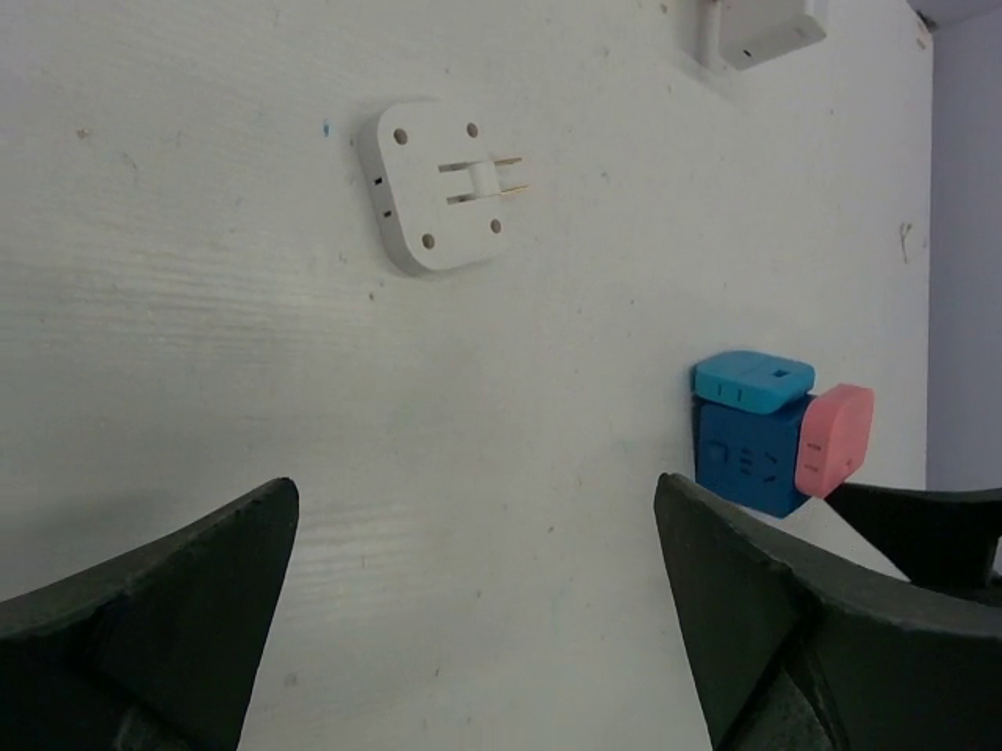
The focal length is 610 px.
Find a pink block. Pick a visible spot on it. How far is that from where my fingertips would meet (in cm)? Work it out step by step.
Where the fingertips would meet: pixel (477, 481), depth ≈ 14.8 cm
Pink block: pixel (839, 415), depth ≈ 32.3 cm
Forward = object depth − fingertip depth = 32.3 − 14.8 = 17.5 cm
Right of the fingertips ≈ 18.4 cm
Down from the fingertips ≈ -0.6 cm
Straight-line distance = √(forward² + right² + down²) = √(17.5² + 18.4² + (-0.6)²) = 25.4 cm
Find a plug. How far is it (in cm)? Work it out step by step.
Pixel: (436, 183)
Edge pixels: (424, 101), (469, 263)
Size in pixels = √((469 − 424)² + (263 − 101)²) = 168 px
Actual size ≈ 6.4 cm
Depth = focal length × actual size ÷ size in pixels = 610 × 6.4 ÷ 168 = 23.2 cm
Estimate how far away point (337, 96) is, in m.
0.228
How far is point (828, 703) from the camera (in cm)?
7.2
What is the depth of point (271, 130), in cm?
21.2
